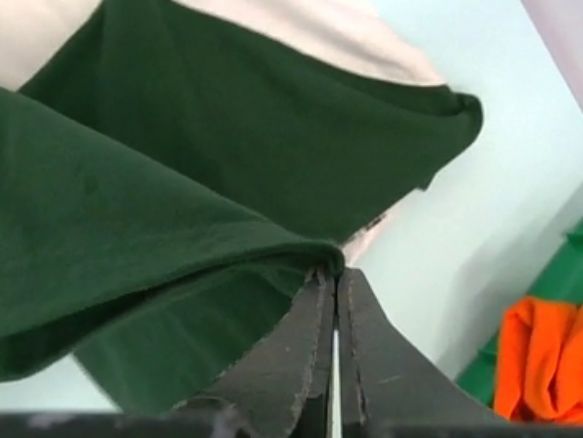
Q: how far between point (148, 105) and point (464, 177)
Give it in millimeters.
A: Best guess: 243 mm.
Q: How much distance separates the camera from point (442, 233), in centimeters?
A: The depth is 47.0 cm.
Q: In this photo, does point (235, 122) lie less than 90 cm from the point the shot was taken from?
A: yes
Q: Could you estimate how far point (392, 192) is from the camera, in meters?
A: I'd say 0.442 m.
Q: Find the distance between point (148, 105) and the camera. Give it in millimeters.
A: I'd estimate 386 mm.
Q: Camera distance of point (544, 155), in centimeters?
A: Looks like 51.3 cm.
